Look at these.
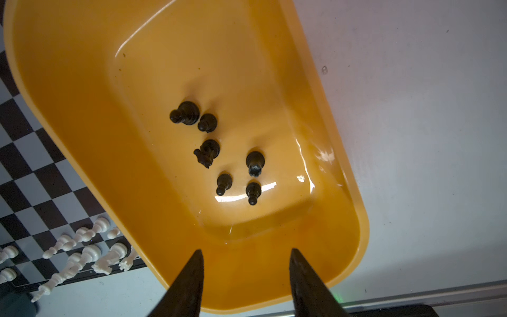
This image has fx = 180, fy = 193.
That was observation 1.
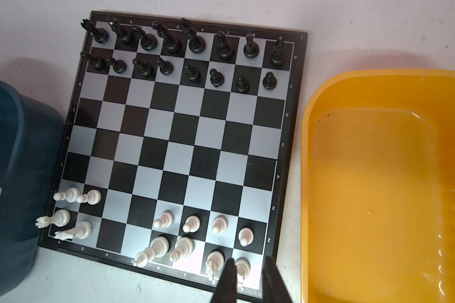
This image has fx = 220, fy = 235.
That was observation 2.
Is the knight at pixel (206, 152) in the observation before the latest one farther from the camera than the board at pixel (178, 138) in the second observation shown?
no
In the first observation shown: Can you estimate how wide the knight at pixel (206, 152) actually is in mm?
17 mm
